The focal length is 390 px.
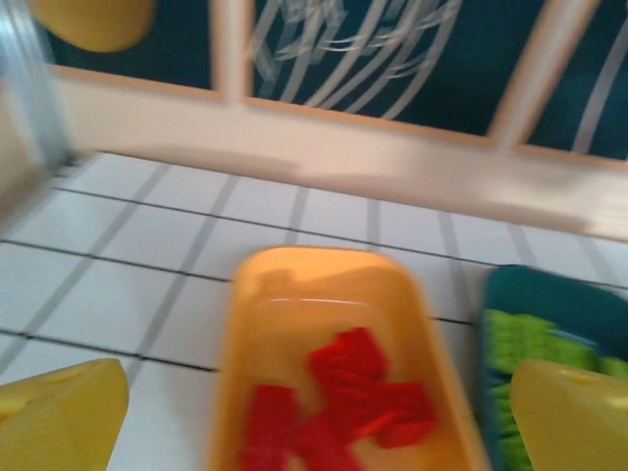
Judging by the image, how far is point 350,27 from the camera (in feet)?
1.400

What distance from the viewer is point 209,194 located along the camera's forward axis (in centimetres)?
51.0

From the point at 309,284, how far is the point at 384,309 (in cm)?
7.7

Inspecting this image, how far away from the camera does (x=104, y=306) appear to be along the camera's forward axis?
35.9 centimetres

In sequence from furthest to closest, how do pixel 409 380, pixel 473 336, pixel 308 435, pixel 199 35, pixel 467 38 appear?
pixel 199 35, pixel 467 38, pixel 473 336, pixel 409 380, pixel 308 435

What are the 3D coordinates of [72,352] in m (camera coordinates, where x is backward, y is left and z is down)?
(-0.320, 0.200, 0.096)

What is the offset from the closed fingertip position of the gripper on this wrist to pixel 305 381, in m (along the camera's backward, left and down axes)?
(-0.230, 0.007, 0.086)

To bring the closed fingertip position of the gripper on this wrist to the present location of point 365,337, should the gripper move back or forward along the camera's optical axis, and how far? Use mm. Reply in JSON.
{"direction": "forward", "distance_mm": 232}

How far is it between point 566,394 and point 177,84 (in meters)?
0.521

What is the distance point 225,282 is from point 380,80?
0.293m

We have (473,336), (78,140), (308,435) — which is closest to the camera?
(308,435)

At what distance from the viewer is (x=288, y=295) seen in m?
0.381

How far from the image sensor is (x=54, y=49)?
0.480 m

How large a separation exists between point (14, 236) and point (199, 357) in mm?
257

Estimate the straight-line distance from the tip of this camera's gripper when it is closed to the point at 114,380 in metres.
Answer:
0.047

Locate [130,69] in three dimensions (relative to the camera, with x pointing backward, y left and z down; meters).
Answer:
(-0.485, 0.229, -0.212)

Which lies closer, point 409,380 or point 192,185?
point 409,380

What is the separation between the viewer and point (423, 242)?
489 mm

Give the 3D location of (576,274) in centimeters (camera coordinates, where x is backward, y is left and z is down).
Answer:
(-47.9, -32.9, 4.5)

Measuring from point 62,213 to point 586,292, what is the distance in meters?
0.565

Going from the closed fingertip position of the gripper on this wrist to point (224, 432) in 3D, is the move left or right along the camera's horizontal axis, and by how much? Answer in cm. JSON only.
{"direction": "left", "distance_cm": 5.6}

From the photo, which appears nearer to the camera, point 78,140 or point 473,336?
point 473,336

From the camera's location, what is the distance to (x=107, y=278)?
0.385 metres

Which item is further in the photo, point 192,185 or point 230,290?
point 192,185

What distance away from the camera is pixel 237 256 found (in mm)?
431

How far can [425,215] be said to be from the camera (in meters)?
0.535

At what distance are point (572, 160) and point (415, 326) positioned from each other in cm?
34.3
